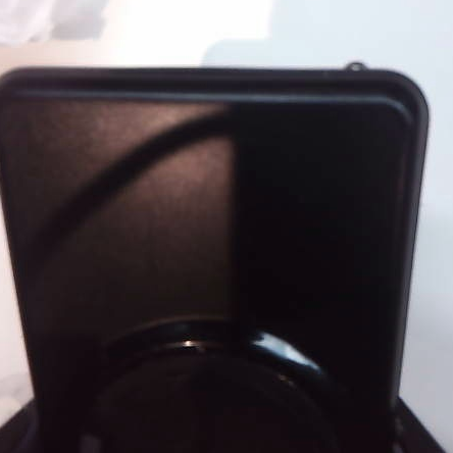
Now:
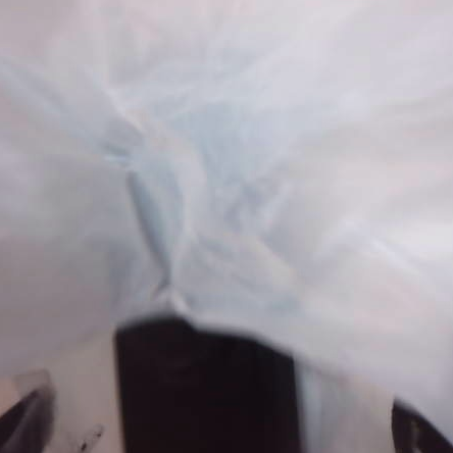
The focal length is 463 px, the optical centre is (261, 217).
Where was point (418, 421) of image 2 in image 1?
on the gripper
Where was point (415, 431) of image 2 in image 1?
on the gripper
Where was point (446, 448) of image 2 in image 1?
on the gripper
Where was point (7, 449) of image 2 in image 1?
on the gripper
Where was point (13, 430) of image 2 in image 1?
on the gripper
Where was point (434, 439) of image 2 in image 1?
on the gripper
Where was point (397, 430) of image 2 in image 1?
on the gripper
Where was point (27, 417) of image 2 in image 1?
on the gripper
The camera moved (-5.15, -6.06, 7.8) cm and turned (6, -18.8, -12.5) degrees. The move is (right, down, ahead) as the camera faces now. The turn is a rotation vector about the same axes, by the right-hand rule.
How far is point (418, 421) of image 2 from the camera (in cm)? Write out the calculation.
Match in image 1: it moves with the camera, so can't triangulate
Depth ≈ 8.6 cm
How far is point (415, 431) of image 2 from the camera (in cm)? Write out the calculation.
Match in image 1: it moves with the camera, so can't triangulate
Depth ≈ 8.4 cm
